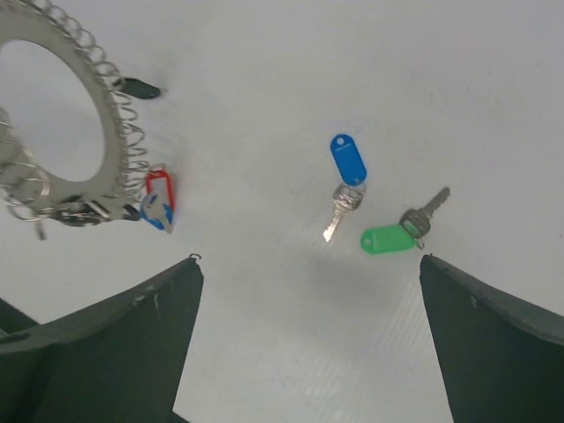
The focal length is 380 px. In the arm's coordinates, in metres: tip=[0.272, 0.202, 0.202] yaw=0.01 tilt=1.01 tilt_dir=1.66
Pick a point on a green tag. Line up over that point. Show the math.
Green tag: at (381, 239)
Spot straight below the gripper: (342, 266)
Gap right in the image ≈ 0.035 m
Gap up in the image ≈ 0.023 m
Image right, in the arm's axes = (cos(yaw), sin(yaw)) = (cos(0.01), sin(0.01)) = (1.000, 0.010)
Image up, in the arm's axes = (-sin(yaw), cos(yaw)) = (-0.010, 1.000)
Move = gap right × image right + gap up × image up = 0.035 × (1.000, 0.010) + 0.023 × (-0.010, 1.000) = (0.035, 0.023) m
New position = tip + move = (0.272, 0.202) + (0.035, 0.023) = (0.307, 0.225) m
Distance to move = √(0.035² + 0.023²) = 0.042 m
Lined up to begin with (within 0.02 m)? 0.042 ≥ 0.02, so no
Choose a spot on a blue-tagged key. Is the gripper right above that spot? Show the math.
Blue-tagged key: at (344, 150)
Spot straight below the gripper: (342, 266)
Gap right in the image ≈ 0.004 m
Gap up in the image ≈ 0.102 m
Image right, in the arm's axes = (cos(yaw), sin(yaw)) = (cos(0.01), sin(0.01)) = (1.000, 0.010)
Image up, in the arm's axes = (-sin(yaw), cos(yaw)) = (-0.010, 1.000)
Move = gap right × image right + gap up × image up = 0.004 × (1.000, 0.010) + 0.102 × (-0.010, 1.000) = (0.003, 0.102) m
New position = tip + move = (0.272, 0.202) + (0.003, 0.102) = (0.275, 0.304) m
Distance to move = √(0.003² + 0.102²) = 0.102 m
Lined up (within 0.02 m)? 0.102 ≥ 0.02, so no
